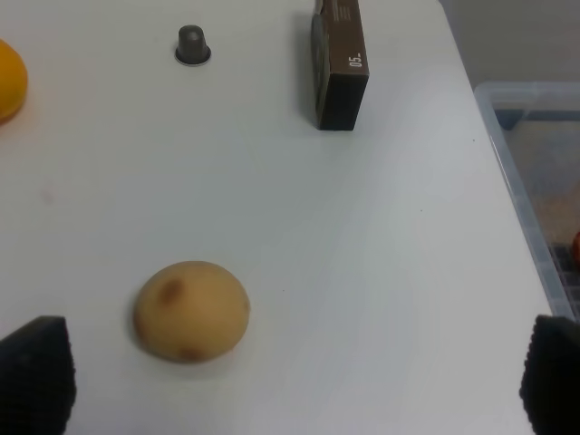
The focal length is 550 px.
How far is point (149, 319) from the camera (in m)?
0.35
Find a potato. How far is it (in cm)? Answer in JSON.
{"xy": [191, 311], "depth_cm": 34.2}
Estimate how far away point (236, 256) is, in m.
0.42
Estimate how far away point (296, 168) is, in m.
0.48
